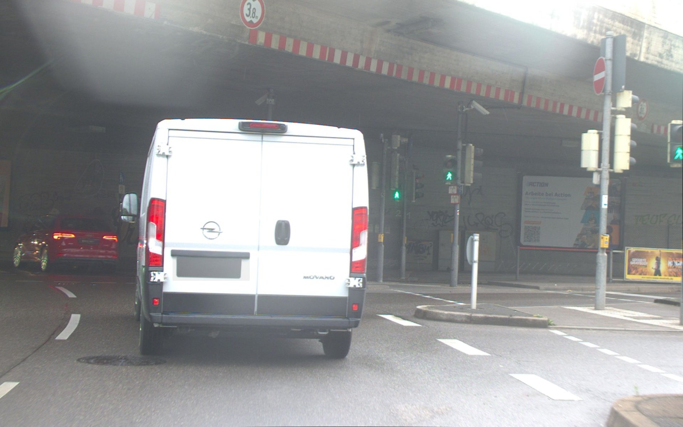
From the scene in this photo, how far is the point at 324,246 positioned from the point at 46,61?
52.2ft

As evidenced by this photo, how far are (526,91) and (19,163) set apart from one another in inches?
1016

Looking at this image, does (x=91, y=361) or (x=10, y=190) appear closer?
(x=91, y=361)

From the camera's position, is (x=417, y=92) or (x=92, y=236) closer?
(x=417, y=92)

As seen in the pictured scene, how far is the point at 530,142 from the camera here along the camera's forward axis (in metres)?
37.7

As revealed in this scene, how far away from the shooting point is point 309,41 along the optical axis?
21519 millimetres

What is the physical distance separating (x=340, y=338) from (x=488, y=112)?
1950cm

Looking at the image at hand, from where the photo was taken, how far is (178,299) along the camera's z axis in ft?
34.1

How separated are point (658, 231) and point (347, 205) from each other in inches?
1387

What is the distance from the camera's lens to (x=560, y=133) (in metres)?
33.9

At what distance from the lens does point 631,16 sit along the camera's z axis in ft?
81.4

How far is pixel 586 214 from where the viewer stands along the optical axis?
44208 mm

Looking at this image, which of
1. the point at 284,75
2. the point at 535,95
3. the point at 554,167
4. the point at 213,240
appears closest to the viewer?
the point at 213,240

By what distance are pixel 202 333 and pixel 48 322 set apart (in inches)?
185

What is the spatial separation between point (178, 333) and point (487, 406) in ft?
9.25

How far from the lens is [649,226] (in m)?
44.0

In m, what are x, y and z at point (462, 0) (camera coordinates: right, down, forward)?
(2.08, -3.50, 20.61)

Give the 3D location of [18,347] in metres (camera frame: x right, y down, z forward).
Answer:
(-3.12, 1.33, 11.86)

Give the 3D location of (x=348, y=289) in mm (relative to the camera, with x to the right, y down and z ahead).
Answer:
(76, 700, 10679)

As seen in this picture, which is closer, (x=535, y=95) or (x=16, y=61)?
(x=16, y=61)

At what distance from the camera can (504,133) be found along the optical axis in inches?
1373

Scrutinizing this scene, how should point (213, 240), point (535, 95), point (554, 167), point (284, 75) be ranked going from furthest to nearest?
point (554, 167) > point (535, 95) > point (284, 75) > point (213, 240)

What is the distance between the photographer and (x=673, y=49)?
26.3 meters
